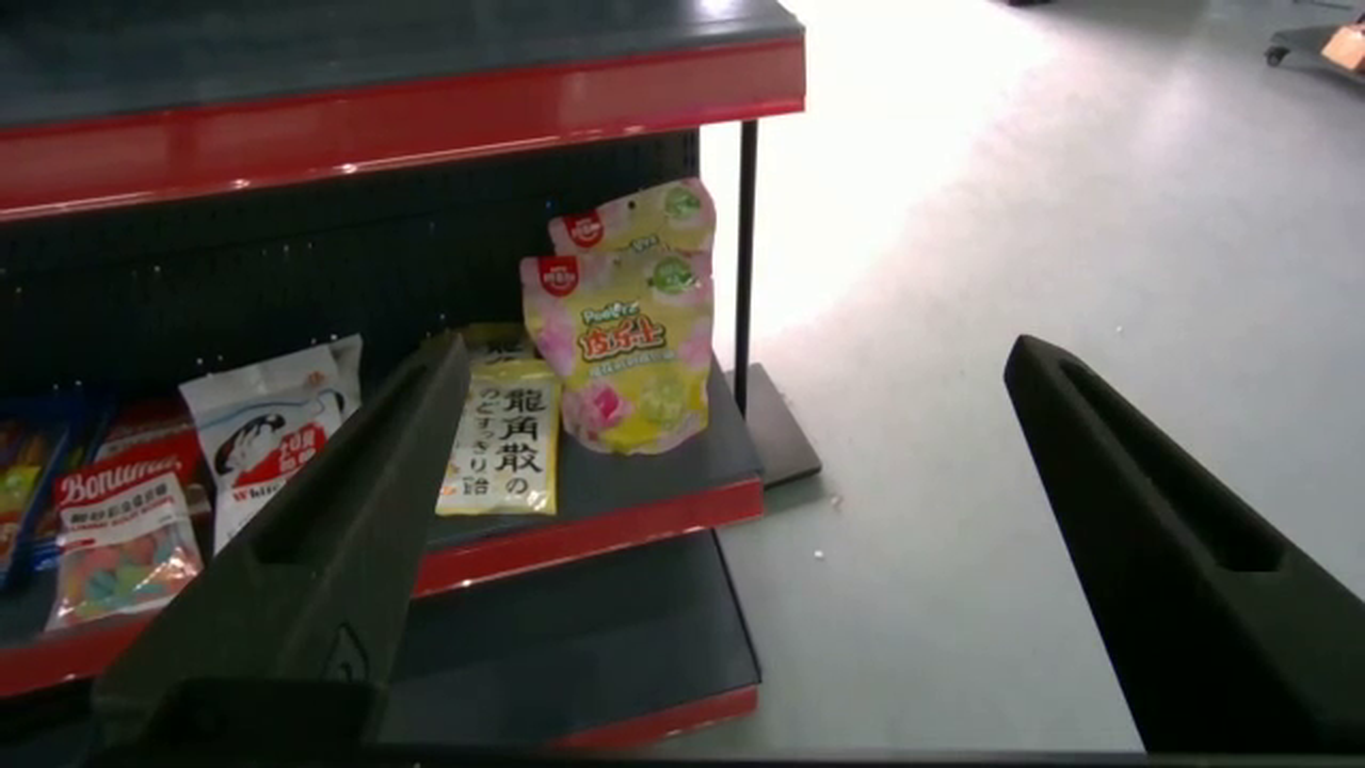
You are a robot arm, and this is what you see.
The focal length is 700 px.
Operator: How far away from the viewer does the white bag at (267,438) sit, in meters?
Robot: Close to 0.690 m.
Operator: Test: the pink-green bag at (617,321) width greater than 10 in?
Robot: No
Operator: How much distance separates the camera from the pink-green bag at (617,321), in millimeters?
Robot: 643 mm from the camera.
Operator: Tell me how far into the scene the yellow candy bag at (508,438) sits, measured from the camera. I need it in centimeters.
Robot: 71.5 cm from the camera.
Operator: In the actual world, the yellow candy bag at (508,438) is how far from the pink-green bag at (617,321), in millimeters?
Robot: Roughly 178 mm.
